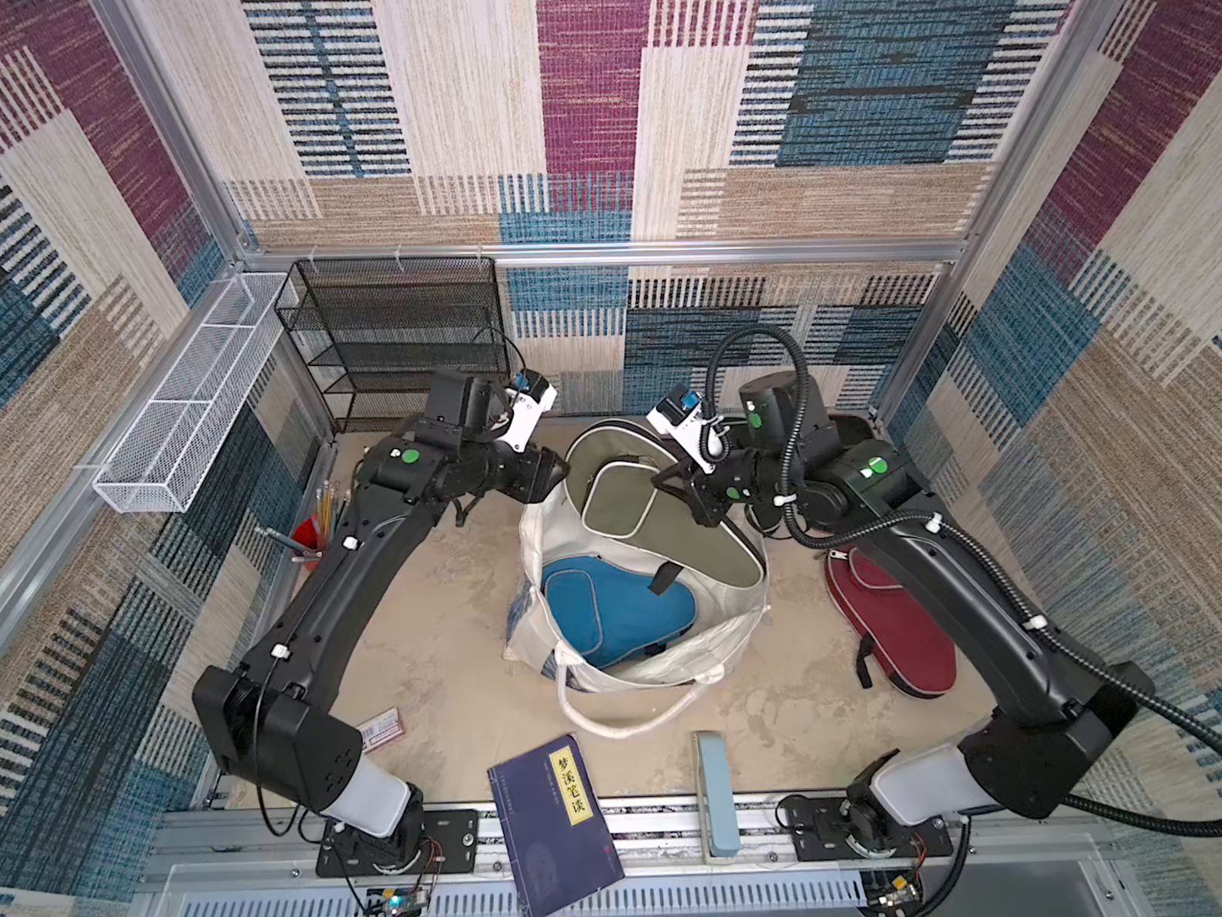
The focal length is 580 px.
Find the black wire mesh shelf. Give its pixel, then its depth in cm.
(361, 317), 107.5 cm
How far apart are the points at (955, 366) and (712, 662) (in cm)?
75.3
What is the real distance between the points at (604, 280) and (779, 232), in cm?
30.0
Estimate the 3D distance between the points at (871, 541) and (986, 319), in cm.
70.2
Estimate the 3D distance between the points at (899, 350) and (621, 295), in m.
0.573
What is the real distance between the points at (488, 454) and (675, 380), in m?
0.660
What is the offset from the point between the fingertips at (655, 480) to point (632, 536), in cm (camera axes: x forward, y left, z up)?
6.7, 2.2, -7.6
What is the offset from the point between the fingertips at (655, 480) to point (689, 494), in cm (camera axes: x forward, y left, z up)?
-10.3, -2.2, -1.4
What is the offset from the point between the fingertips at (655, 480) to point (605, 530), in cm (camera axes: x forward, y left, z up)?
6.4, 5.9, -6.8
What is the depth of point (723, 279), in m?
1.029
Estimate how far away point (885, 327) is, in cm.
111.1
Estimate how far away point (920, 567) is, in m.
0.457
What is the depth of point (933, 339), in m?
1.089
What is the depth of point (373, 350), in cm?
112.8
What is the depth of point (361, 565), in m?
0.470
